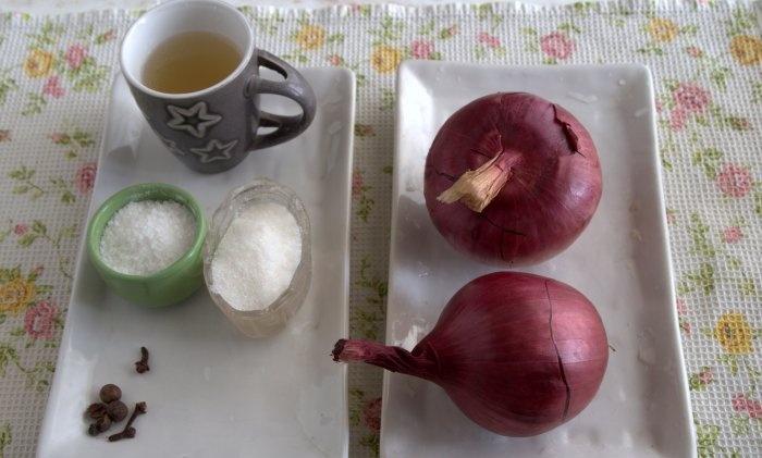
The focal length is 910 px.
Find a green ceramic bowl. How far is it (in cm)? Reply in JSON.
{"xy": [166, 277], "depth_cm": 44.0}
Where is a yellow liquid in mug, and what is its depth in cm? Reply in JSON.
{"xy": [191, 62], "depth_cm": 47.4}
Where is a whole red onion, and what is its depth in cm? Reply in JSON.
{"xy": [505, 353], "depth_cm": 40.4}
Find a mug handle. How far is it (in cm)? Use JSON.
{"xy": [283, 89], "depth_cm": 45.8}
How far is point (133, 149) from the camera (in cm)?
50.4
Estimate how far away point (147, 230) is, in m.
0.453
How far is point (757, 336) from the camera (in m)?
0.475
